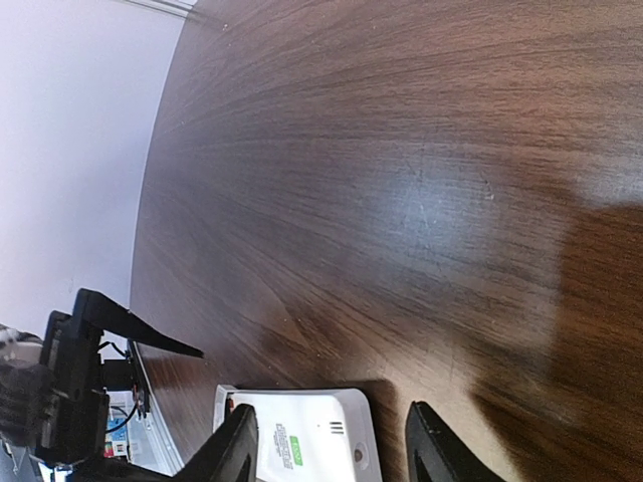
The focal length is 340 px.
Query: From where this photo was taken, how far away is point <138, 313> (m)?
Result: 0.559 meters
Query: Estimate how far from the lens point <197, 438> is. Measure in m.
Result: 0.289 meters
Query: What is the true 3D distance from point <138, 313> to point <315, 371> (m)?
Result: 0.534 meters
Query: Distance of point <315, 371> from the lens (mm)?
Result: 159 millimeters
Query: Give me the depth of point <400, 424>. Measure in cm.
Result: 11.8 centimeters
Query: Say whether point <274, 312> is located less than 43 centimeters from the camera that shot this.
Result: Yep
